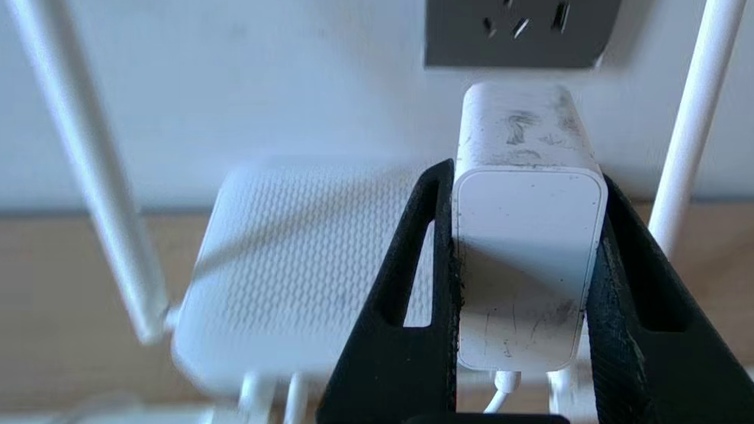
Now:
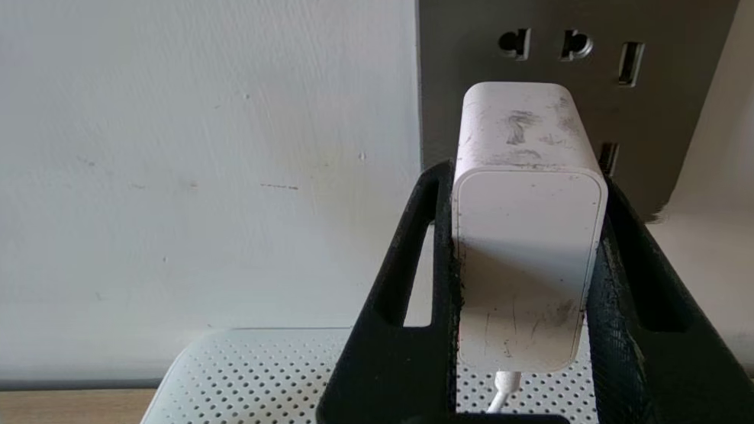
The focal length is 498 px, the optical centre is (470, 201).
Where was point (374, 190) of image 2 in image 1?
[385, 39]
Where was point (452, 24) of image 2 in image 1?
out of view
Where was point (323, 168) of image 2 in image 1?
[348, 19]
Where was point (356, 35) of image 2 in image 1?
out of view
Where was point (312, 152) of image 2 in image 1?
[340, 5]
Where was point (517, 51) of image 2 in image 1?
out of view
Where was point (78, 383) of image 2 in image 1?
[132, 209]
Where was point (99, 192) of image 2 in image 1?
[166, 36]
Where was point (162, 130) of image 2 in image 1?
out of view
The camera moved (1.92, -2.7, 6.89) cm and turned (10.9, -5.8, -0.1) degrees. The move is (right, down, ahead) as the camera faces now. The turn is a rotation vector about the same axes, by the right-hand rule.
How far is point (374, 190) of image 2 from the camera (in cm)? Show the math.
In image 1: (385, 39)
Lens distortion: small
Corrected for the turn = (385, 39) rotated by (-10.9, 5.8, 0.1) degrees = (439, 140)
Shift in x = 439 - 374 = 65 px
Pixels from centre = 439 - 470 = -31 px
Depth = (focal length * move right - pixels from centre * move ahead) / shift = (498 * 1.92 - (-31) * 6.89) / 65 = (956.16 - (-213.59)) / 65 = 1169.75 / 65 = 18.0 cm
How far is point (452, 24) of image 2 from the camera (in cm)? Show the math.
In image 1: out of view, so can't triangulate
Depth ≈ 13.8 cm
